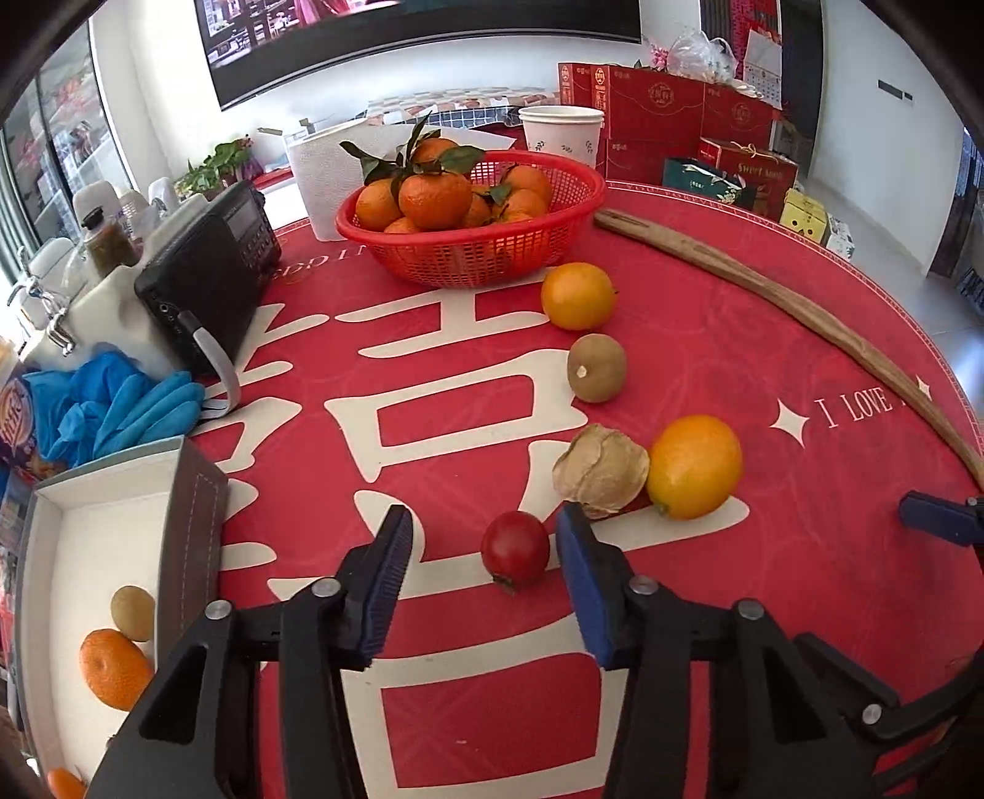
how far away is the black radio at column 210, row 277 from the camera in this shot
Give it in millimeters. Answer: Approx. 173 millimeters.
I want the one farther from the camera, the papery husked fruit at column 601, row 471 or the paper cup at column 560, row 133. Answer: The paper cup.
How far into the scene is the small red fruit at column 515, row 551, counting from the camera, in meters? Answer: Approx. 0.106 meters.
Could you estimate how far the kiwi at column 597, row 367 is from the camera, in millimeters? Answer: Approx. 141 millimeters.
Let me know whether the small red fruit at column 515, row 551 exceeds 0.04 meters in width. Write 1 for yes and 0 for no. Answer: 0
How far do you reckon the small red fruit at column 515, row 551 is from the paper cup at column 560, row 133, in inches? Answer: Approx. 11.5 inches.
